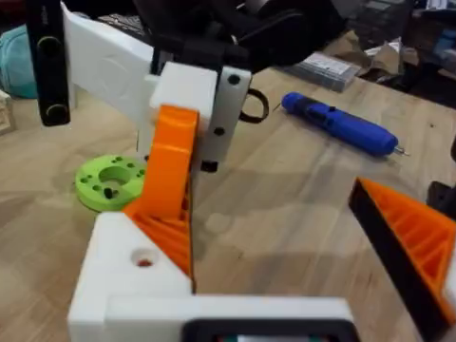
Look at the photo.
Quick check: width of the blue screwdriver?
(A) 2 centimetres
(B) 4 centimetres
B
real length of the blue screwdriver?
(A) 13 centimetres
(B) 42 centimetres
(C) 23 centimetres
C
Which lies at the greater depth: the bright green disc or the teal pouch at pixel column 8, row 53?
(A) the bright green disc
(B) the teal pouch
B
How far from the bright green disc at pixel column 109, row 179 is the teal pouch at pixel column 8, row 53?
(A) 27 centimetres
(B) 14 centimetres
(C) 8 centimetres
(D) 50 centimetres
A
